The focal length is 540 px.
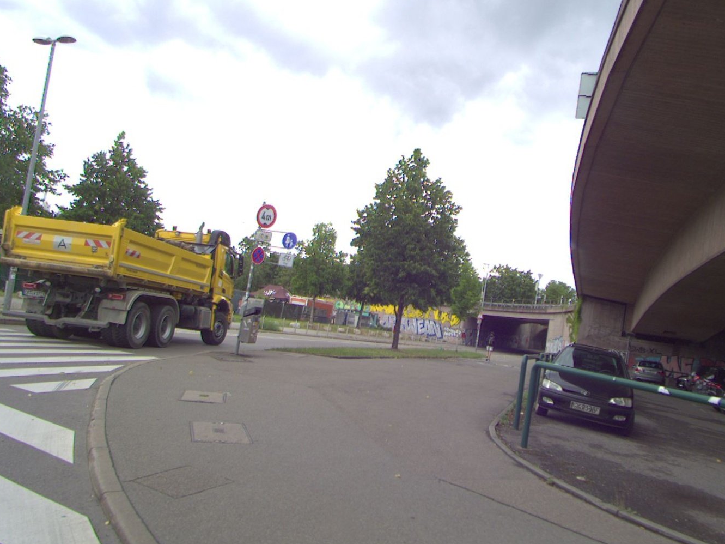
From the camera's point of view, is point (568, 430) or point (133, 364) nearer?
point (568, 430)

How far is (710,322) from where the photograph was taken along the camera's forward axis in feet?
88.5

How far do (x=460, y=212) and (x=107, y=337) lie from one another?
674 inches

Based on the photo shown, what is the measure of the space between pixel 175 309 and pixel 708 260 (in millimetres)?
15371

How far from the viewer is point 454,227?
2417 cm

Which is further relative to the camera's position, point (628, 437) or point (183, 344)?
point (183, 344)

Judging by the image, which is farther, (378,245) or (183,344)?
(378,245)

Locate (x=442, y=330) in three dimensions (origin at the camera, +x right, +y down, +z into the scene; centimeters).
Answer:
(1171, 822, 7762)

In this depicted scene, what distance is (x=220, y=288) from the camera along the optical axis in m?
17.7

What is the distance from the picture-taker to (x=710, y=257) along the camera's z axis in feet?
51.0

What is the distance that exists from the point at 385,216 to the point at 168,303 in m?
12.0

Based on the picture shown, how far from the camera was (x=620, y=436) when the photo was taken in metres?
8.73

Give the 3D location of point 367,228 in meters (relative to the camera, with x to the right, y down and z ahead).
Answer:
(0.26, -1.94, 25.38)

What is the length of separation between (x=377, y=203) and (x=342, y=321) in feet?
149

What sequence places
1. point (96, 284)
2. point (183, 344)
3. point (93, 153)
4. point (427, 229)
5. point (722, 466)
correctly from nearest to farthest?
point (722, 466)
point (96, 284)
point (183, 344)
point (427, 229)
point (93, 153)

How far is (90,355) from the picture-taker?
1038 cm

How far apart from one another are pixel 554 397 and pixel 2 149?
29079 mm

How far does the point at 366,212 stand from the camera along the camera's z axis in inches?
1026

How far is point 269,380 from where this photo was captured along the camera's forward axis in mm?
9570

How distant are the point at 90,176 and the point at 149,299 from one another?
22960 millimetres

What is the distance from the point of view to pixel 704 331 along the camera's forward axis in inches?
1197

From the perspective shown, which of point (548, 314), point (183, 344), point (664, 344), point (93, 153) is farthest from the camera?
point (548, 314)

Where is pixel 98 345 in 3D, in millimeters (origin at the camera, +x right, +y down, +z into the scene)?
(-6165, 1659, 12792)
